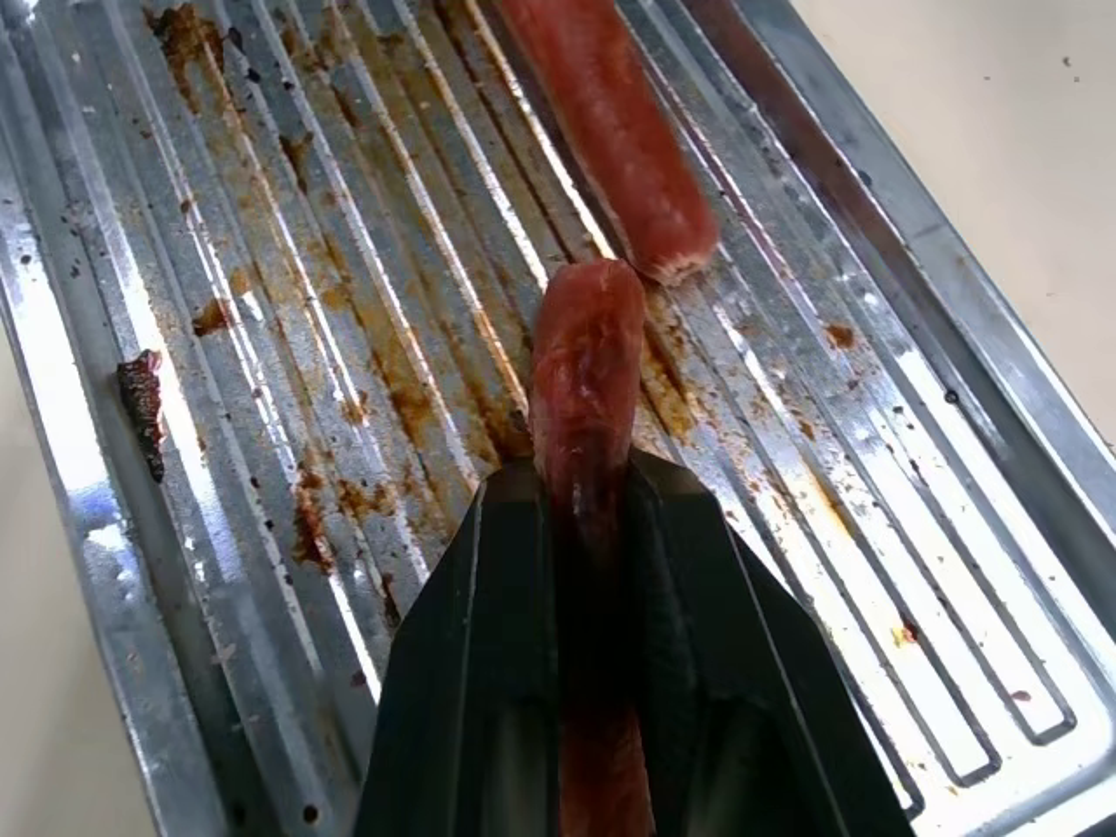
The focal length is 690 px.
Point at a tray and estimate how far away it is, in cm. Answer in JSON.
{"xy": [311, 201], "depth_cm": 13.0}
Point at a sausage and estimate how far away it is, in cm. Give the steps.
Position in the image: (576, 42)
Edge pixels: (572, 149), (656, 106)
Size in the image = √((656 - 572)² + (149 - 106)²) = 94 px
Actual size ≈ 1.7 cm
Depth = focal length × actual size / size in the image = 690 × 1.7 / 94 = 12.5 cm
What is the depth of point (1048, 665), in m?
0.11
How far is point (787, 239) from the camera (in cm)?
13.2
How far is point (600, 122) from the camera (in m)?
0.12
